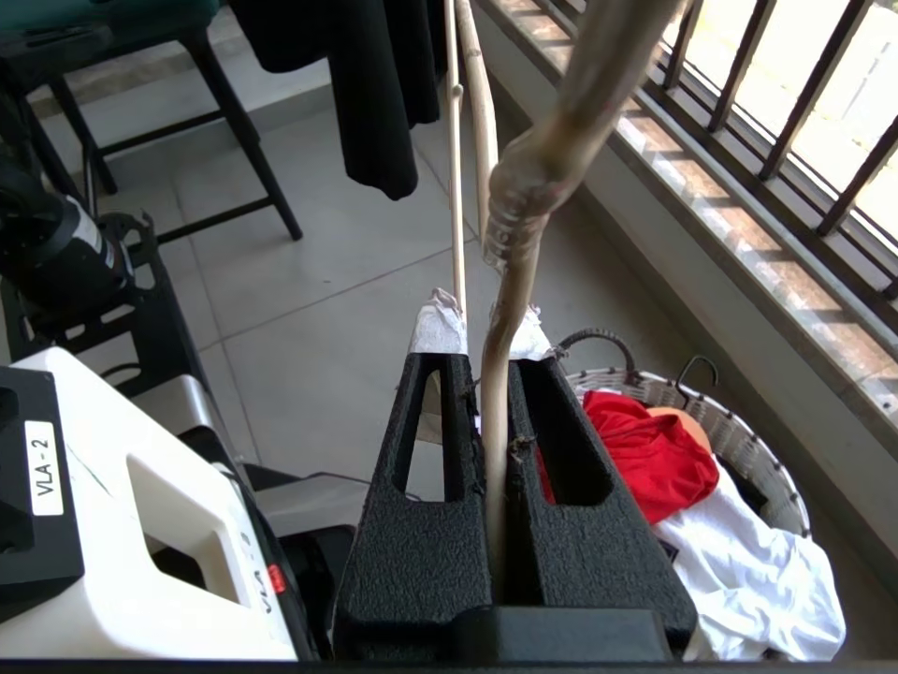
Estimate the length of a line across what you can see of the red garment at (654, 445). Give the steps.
Actual span ≈ 13.9 cm
Endpoints: (626, 395), (689, 506)
Span in pixels = √((689 − 626)² + (506 − 395)²) = 128 px
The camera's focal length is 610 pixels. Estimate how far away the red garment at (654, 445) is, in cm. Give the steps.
Depth = focal length × actual span ÷ span in pixels = 610 × 13.9 ÷ 128 = 66.2 cm
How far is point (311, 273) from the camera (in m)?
1.35
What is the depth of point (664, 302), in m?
1.18
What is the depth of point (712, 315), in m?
1.04
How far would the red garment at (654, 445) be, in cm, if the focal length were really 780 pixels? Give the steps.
Depth = focal length × actual span ÷ span in pixels = 780 × 13.9 ÷ 128 = 84.7 cm
